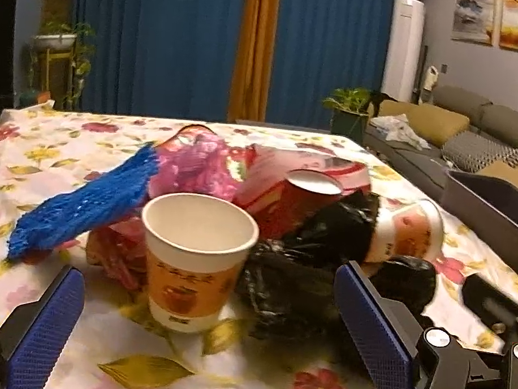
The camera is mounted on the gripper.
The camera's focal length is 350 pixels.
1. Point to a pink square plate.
The camera can't see the pink square plate from here.
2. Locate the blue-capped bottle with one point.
I don't see a blue-capped bottle.
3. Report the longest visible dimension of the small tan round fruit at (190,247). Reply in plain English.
I can't see the small tan round fruit here.
4. At which pixel can you see a crumpled black bag, and how far away, in inches?
(304,269), 8.3 inches
5. Is a tipped paper cup in the frame? (Y/N)
Y.
